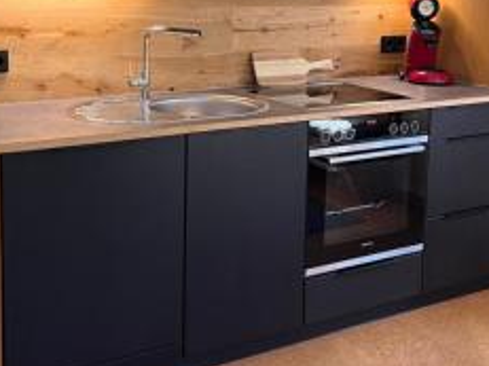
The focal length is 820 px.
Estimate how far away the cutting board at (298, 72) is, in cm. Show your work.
Opposite edges: (251, 64), (335, 67)
True size ~ 36.3 cm
Apparent size = sqrt((335 - 251)**2 + (67 - 64)**2) = 84 px
Distance from the camera = focal length * true size / apparent size = 820 * 36.3 / 84 = 354.4 cm
